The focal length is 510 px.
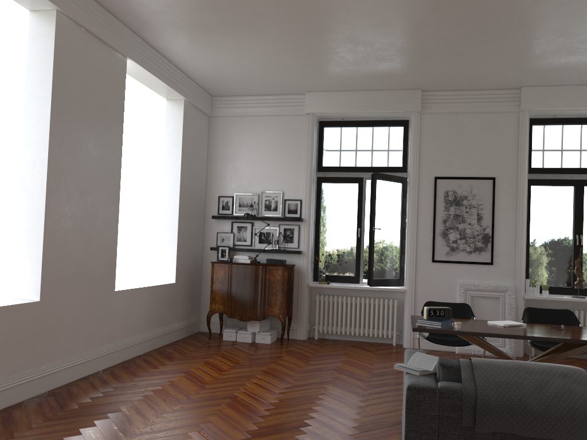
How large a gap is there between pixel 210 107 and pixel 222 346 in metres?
3.98

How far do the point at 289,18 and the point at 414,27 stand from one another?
1408mm

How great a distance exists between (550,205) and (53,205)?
22.5 feet

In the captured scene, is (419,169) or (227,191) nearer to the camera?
(419,169)

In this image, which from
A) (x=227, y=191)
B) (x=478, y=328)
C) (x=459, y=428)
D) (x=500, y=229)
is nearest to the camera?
(x=459, y=428)

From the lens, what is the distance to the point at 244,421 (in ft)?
13.9

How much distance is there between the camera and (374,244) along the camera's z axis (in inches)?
306

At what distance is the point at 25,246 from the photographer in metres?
4.81

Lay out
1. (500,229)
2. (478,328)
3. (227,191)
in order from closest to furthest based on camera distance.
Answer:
(478,328)
(500,229)
(227,191)

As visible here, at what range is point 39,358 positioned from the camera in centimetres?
477

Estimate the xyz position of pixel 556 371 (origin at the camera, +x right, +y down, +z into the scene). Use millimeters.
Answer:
(1630, 872, 3152)

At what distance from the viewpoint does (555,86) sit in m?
7.41

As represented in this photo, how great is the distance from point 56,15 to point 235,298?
443cm

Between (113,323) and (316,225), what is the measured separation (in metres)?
3.73

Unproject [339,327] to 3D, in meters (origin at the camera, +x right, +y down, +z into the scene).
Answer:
(0.73, 1.55, 8.19)

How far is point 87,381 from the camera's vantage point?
526 cm

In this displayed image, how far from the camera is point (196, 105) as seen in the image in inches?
317

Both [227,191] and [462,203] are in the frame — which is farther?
[227,191]

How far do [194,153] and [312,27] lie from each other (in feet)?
10.3

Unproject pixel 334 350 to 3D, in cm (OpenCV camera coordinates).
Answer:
(60, 174, 738)

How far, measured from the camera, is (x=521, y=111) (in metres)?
7.61

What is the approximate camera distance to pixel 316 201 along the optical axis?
334 inches

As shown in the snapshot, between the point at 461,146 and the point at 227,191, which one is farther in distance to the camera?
the point at 227,191
